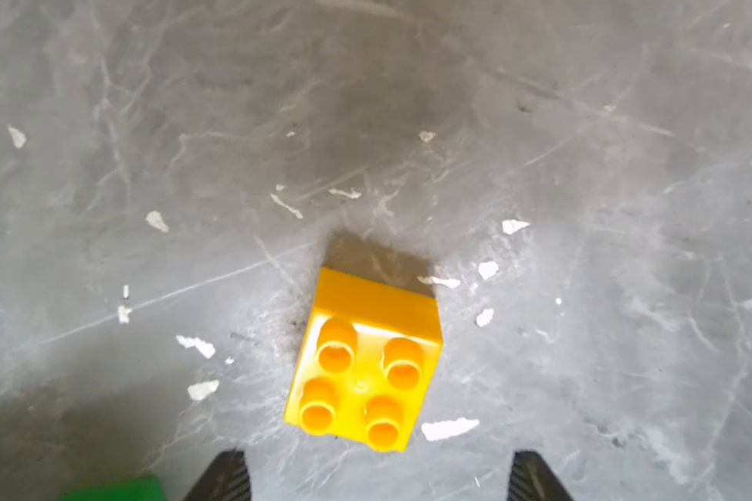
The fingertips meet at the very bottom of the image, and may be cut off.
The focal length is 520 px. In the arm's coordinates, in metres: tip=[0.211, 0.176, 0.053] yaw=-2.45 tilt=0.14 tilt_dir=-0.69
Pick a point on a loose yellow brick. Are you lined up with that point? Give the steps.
Loose yellow brick: pixel (364, 359)
Spot straight below the gripper: (375, 364)
Offset right in the image ≈ -0.003 m
Offset up in the image ≈ 0.001 m
Image right, in the arm's axes = (cos(yaw), sin(yaw)) = (cos(-2.45), sin(-2.45)) = (-0.770, -0.638)
Image up, in the arm's axes = (-sin(yaw), cos(yaw)) = (0.638, -0.770)
Move = offset right × image right + offset up × image up = -0.003 × (-0.770, -0.638) + 0.001 × (0.638, -0.770) = (0.003, 0.001) m
Target = tip + move = (0.211, 0.176) + (0.003, 0.001) = (0.214, 0.177) m
Length of the move = √(0.003² + 0.001²) = 0.003 m
Lined up (within 0.02 m)? 0.003 < 0.02, so yes
